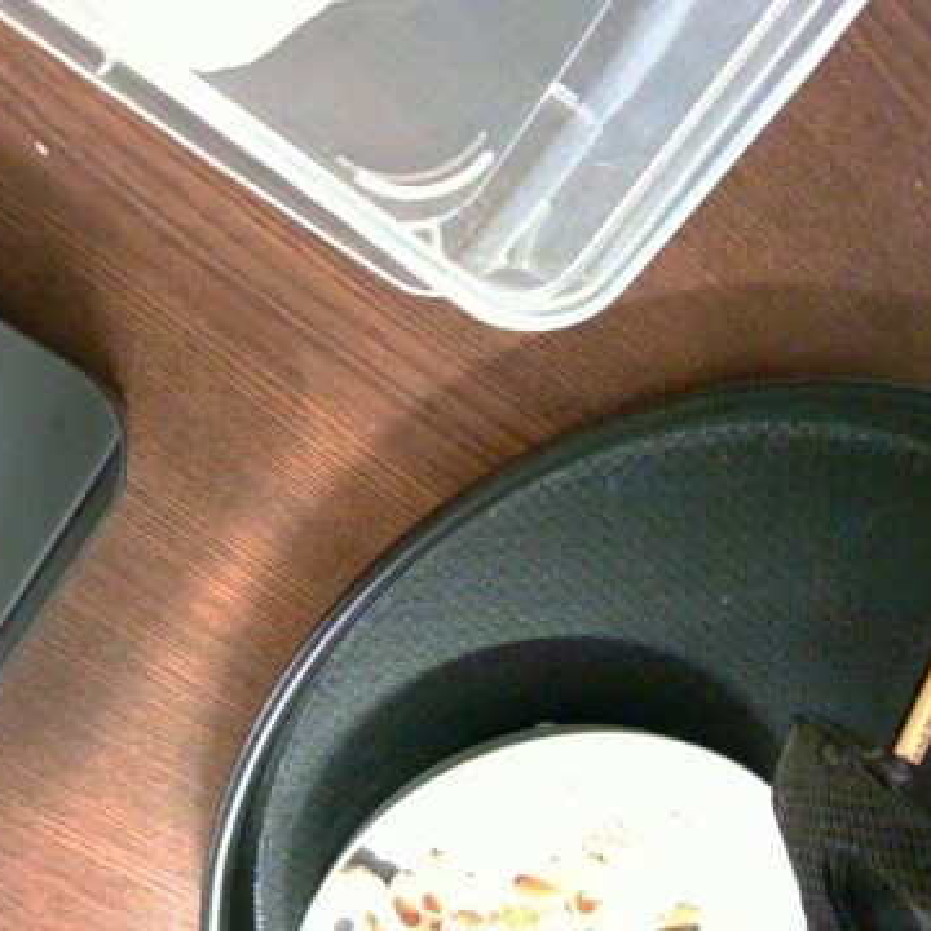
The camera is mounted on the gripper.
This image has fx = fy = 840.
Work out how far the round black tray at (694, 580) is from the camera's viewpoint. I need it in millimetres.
roughly 272 mm
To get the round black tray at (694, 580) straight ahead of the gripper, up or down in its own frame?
down
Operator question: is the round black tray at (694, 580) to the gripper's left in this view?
no
